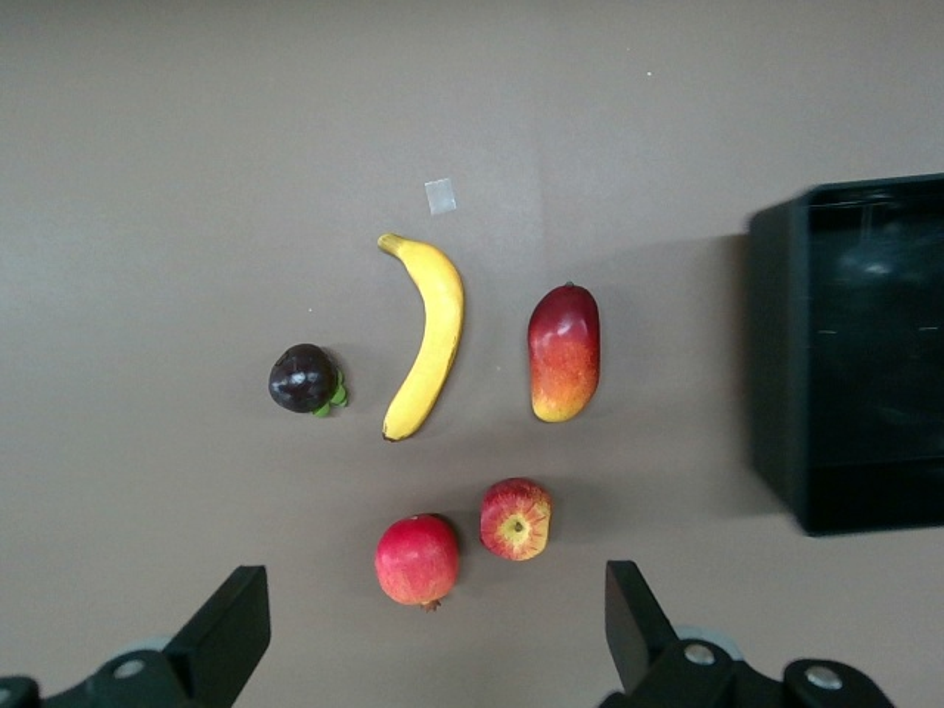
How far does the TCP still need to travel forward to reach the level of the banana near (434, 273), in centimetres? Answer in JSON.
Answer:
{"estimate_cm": 35.5}
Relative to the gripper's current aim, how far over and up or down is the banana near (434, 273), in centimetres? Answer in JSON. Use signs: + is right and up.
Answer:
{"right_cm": -2.8, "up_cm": 10.9}
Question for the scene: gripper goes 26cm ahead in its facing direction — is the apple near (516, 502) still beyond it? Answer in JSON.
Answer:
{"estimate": true}
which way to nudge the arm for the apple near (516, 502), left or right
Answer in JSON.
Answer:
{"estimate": "right"}
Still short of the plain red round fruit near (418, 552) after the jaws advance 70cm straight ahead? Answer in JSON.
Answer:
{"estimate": false}
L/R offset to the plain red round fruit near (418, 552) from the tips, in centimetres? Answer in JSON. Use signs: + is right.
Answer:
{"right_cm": -4.2}
